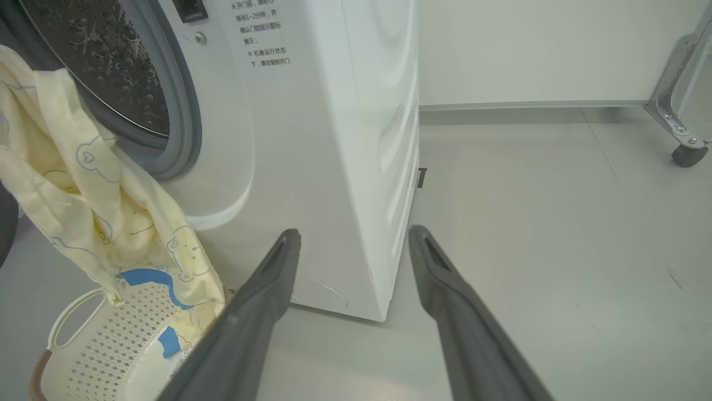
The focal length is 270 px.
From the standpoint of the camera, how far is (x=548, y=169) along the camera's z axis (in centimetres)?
64.6

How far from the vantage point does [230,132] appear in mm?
256

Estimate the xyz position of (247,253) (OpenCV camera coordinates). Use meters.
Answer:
(-0.161, 0.079, 0.393)

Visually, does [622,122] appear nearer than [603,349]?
No

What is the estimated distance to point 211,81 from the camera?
221 mm

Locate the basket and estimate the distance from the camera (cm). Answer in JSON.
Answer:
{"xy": [100, 346], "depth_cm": 44.3}

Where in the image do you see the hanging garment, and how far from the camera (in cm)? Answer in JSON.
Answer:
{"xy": [83, 183], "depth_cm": 23.9}

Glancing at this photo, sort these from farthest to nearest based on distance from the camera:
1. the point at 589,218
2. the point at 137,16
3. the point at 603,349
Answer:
the point at 589,218 > the point at 603,349 > the point at 137,16

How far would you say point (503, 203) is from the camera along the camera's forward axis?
601mm

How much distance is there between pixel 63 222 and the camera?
23.9 cm

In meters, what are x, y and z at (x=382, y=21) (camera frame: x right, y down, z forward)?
(0.026, -0.185, 0.277)

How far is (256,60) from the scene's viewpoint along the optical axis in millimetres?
178

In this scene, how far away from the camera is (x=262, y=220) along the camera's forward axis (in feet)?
1.03

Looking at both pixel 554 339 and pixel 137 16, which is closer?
pixel 137 16

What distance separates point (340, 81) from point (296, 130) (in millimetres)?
49

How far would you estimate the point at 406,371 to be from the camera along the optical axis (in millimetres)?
406

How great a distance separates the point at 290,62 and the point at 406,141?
1.157 feet

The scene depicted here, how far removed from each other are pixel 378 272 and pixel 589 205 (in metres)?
0.51

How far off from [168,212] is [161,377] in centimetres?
34.0
